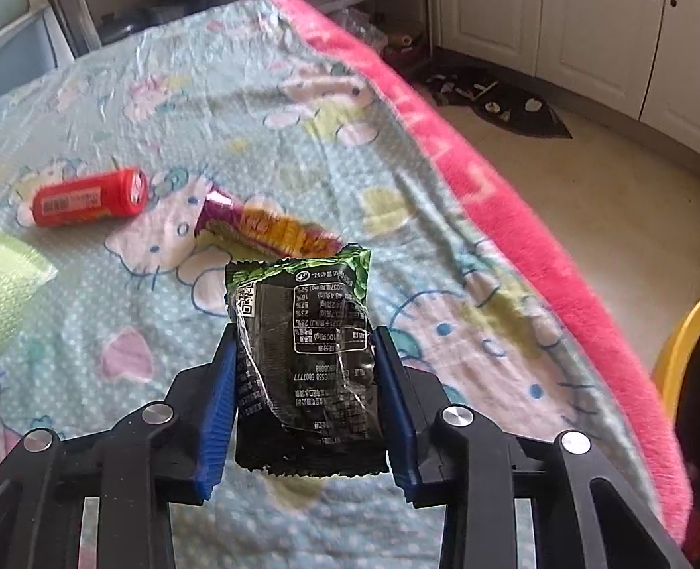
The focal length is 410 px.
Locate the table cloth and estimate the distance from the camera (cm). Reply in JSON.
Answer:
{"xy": [244, 121], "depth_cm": 29.1}

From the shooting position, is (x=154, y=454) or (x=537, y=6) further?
(x=537, y=6)

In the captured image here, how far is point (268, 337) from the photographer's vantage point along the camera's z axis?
0.367 ft

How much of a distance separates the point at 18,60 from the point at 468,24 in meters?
1.42

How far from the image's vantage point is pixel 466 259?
0.20 metres

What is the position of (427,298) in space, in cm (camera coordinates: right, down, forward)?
(3.6, 0.7, 18.8)

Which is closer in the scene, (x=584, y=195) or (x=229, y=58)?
(x=229, y=58)

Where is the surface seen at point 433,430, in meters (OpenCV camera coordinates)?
(0.018, 0.031, 0.082)

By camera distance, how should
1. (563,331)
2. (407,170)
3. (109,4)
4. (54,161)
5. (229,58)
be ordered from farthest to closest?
1. (109,4)
2. (229,58)
3. (54,161)
4. (407,170)
5. (563,331)

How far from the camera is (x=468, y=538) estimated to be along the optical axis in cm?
5.3

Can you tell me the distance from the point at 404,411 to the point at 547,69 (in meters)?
1.48

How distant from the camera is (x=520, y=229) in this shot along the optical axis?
0.686ft

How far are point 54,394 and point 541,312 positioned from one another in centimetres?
24.1

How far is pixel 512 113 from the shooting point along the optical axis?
1216mm

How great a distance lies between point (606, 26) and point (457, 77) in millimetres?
620

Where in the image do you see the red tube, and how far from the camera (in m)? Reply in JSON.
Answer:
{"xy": [89, 199], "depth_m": 0.221}

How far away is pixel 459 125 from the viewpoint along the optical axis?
121.8 cm

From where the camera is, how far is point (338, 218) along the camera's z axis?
225 millimetres

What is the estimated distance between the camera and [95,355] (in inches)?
7.02

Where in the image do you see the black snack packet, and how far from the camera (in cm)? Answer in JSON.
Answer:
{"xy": [311, 366], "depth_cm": 10.9}
